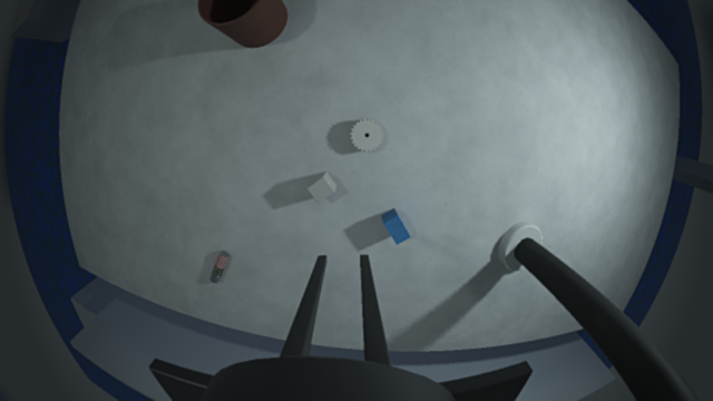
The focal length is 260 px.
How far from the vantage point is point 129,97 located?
306 millimetres

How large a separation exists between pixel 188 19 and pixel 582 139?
71.8 centimetres

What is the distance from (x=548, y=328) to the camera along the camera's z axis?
467mm

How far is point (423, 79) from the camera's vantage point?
32.0cm

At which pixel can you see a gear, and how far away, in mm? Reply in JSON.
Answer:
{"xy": [372, 137], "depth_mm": 323}

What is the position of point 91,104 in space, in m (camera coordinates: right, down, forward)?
(-0.548, -0.200, 0.299)

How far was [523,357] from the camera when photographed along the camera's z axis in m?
0.624

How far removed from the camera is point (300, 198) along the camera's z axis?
1.194ft

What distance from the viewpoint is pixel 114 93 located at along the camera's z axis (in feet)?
0.983

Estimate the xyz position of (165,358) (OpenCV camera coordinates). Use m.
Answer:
(-0.505, 0.416, 0.454)

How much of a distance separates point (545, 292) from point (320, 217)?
0.502m

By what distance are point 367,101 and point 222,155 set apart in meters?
0.225

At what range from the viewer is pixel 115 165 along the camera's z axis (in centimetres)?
33.8

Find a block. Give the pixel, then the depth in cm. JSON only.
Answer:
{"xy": [322, 187], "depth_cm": 32.2}

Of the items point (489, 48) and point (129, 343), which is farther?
point (129, 343)

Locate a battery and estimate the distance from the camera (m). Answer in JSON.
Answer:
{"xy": [220, 266], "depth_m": 0.375}

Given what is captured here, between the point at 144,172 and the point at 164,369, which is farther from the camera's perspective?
the point at 144,172

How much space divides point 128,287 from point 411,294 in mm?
641

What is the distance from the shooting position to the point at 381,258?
393 millimetres
